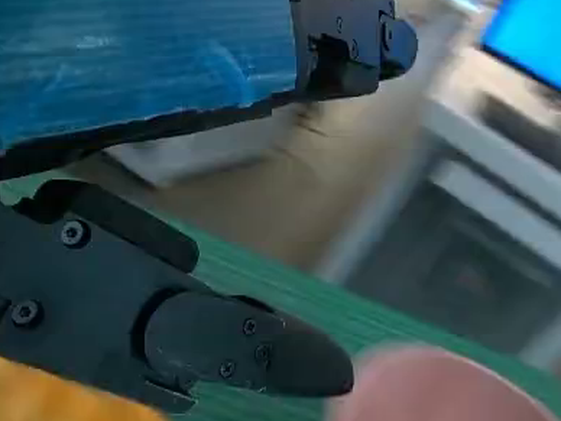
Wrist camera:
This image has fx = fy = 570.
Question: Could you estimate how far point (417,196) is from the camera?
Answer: about 1088 millimeters

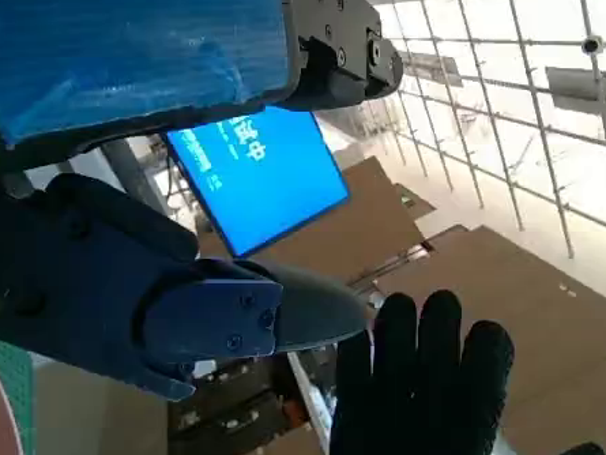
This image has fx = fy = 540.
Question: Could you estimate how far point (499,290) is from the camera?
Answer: about 3109 millimeters

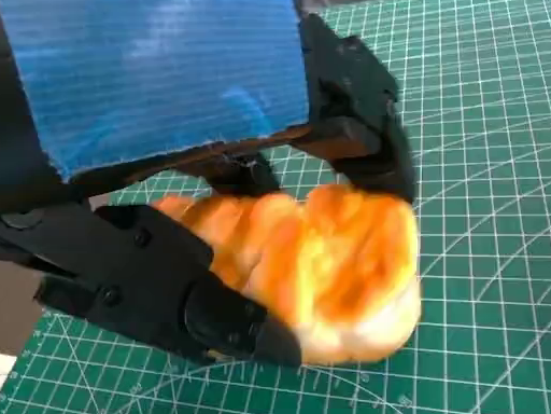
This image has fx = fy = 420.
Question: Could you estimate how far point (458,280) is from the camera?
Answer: about 150 millimeters

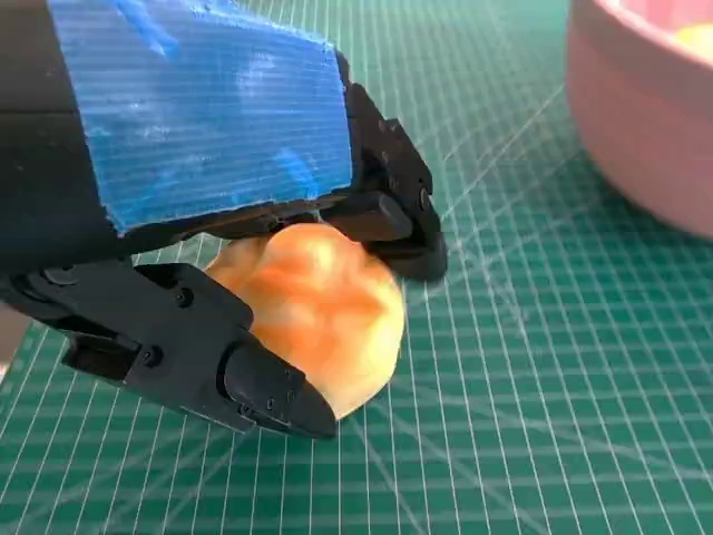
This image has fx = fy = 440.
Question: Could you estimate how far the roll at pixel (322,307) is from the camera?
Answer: about 132 millimeters

